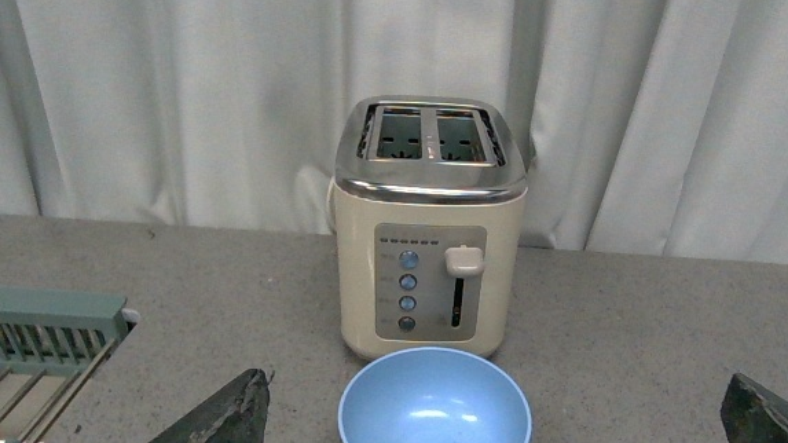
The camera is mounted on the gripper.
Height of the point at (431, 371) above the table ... 4.3 centimetres
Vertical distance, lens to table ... 34.1 centimetres
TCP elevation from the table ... 27.1 centimetres
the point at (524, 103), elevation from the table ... 18.0 centimetres
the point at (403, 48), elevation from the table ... 23.2 centimetres
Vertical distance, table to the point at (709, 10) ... 29.2 centimetres
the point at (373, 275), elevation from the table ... 10.9 centimetres
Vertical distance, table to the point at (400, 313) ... 7.5 centimetres
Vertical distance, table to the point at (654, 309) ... 0.0 centimetres
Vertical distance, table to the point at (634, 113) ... 18.8 centimetres
